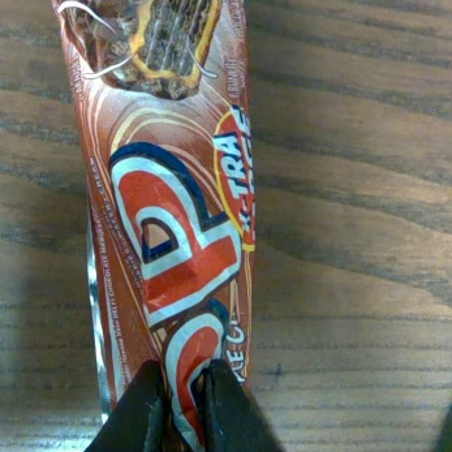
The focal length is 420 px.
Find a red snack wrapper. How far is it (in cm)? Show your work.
Position in the image: (154, 51)
Edge pixels: (90, 234), (254, 225)
Size in pixels = sqrt((254 - 90)^2 + (234 - 225)^2) = 164 px
True size: about 3.4 cm
Distance = focal length * true size / size in pixels = 420 * 3.4 / 164 = 8.7 cm
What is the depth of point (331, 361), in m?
0.12
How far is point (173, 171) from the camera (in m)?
0.08
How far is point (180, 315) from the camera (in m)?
0.08
